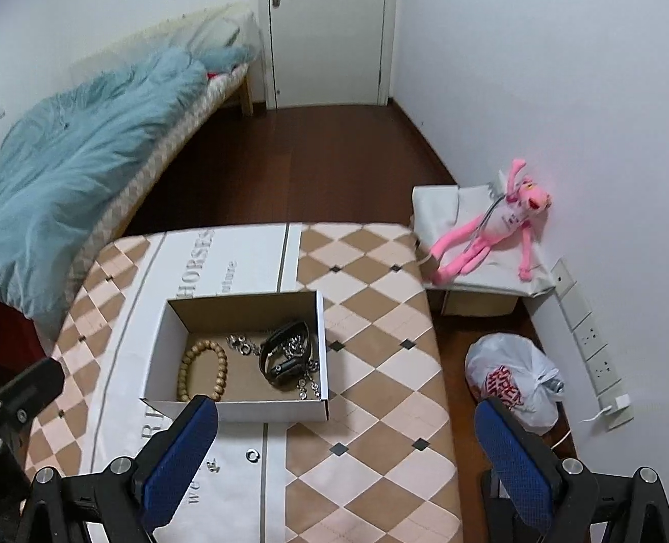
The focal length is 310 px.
(1) depth from camera for the spot at (405,323)
Use cm. Number only.
Solution: 37.9
(2) depth from camera for the pink plush toy at (490,232)
Use cm. Number only.
Solution: 80.6
(3) depth from camera for the white plastic bag at (513,380)
Use cm. Number only.
Solution: 57.5
(4) depth from camera for the spot at (294,201)
Use cm. Number only.
Solution: 132.3
(5) depth from camera for the spot at (438,319)
Use cm. Number only.
Solution: 90.4
(6) depth from camera for the spot at (362,526)
Use cm. Number only.
Solution: 22.2
(7) Give me the range from the camera to the spot at (543,130). Use cm. Number only.
Solution: 65.5
